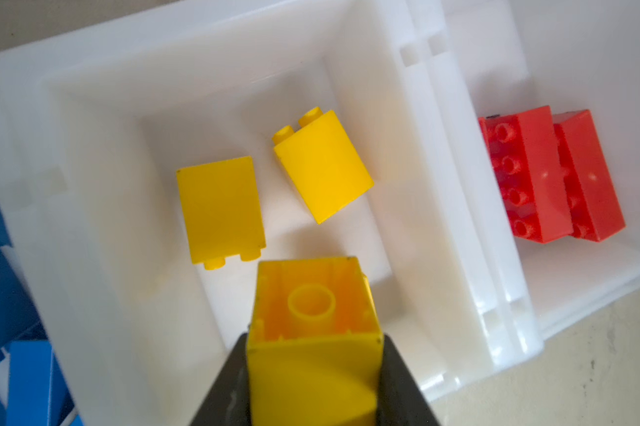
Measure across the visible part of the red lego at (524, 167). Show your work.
Physical size ~ 6.3 cm
Edge pixels: (514, 114), (539, 242)
Apparent size = sqrt((539 - 514)**2 + (242 - 114)**2) = 130 px
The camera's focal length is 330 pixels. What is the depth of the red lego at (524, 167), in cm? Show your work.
Depth = focal length * physical size / apparent size = 330 * 6.3 / 130 = 16.0 cm
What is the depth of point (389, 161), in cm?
13.9
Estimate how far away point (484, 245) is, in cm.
11.3
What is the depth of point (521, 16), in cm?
19.9
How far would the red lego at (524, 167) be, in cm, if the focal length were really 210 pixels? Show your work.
Depth = focal length * physical size / apparent size = 210 * 6.3 / 130 = 10.2 cm
